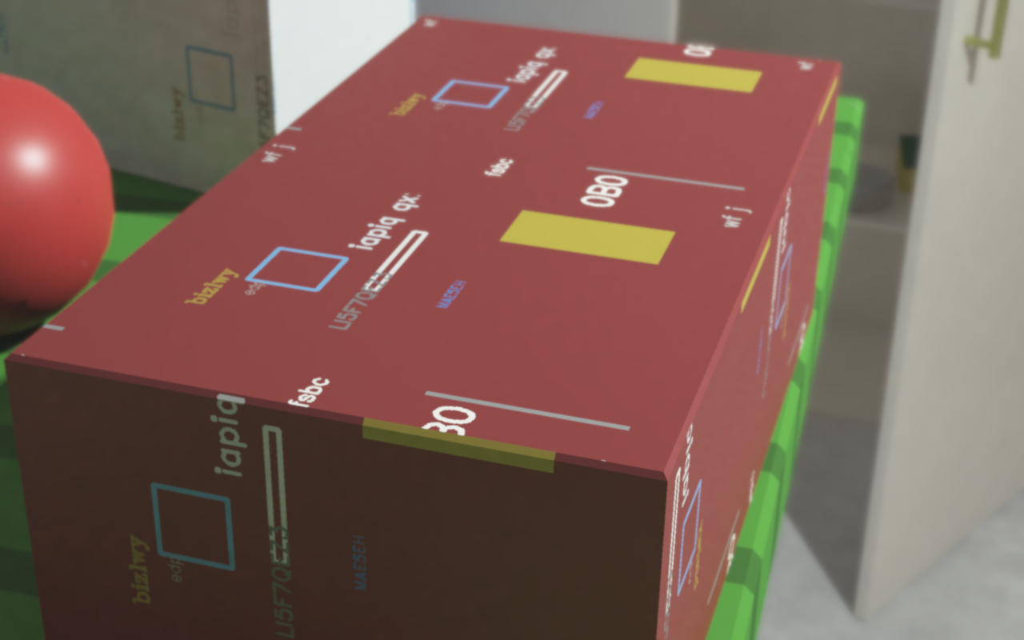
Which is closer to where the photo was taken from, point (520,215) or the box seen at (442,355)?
the box seen at (442,355)
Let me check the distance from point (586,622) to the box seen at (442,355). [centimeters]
about 4 centimetres
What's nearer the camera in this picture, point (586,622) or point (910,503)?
point (586,622)
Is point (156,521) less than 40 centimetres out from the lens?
yes
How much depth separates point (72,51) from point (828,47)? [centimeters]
about 176 centimetres
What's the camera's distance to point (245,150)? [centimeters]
about 44 centimetres
